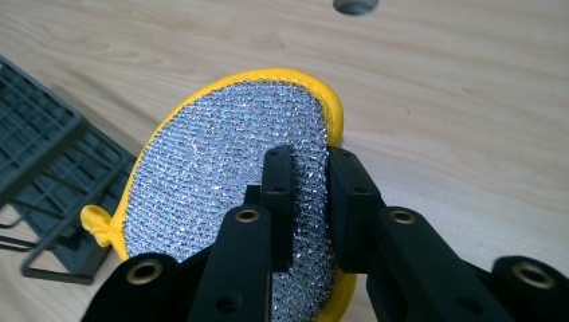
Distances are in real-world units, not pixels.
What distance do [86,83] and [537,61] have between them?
0.448m

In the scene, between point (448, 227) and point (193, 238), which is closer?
point (193, 238)

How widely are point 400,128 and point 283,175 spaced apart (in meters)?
0.184

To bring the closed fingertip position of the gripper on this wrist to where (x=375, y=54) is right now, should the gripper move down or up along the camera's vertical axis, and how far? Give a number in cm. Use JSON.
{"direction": "up", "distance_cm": 10.9}

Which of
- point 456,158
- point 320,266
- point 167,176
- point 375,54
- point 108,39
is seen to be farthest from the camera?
point 108,39

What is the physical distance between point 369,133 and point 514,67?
0.141 metres

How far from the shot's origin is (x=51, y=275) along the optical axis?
0.642 feet

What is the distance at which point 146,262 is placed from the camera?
0.199 ft

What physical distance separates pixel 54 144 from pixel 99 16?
326 mm

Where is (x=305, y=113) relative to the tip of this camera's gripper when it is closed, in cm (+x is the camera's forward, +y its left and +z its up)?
(0.9, 0.0, 2.6)

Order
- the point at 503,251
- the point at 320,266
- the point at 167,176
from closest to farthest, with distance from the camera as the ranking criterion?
the point at 320,266, the point at 167,176, the point at 503,251

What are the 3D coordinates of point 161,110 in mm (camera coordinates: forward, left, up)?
(290, 122, 50)

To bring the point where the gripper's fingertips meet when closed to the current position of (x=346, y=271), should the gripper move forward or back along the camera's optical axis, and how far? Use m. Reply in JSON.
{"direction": "back", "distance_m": 0.031}

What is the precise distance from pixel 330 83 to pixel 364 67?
3.6cm

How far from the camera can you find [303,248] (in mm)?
93

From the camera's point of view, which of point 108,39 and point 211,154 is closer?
point 211,154

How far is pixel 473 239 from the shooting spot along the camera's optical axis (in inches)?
7.62

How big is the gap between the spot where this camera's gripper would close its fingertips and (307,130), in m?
0.019

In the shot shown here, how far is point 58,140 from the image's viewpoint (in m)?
0.150

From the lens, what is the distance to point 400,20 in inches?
11.70

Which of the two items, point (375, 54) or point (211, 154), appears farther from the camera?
point (375, 54)

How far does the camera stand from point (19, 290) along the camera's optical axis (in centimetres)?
22.6

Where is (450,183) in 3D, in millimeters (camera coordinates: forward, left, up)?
(212, -122, -16)

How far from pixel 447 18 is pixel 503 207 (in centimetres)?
19.7

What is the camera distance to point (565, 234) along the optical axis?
0.186m

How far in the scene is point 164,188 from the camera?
0.466 ft

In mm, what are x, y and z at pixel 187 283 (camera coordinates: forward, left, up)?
(64, 21, -27)
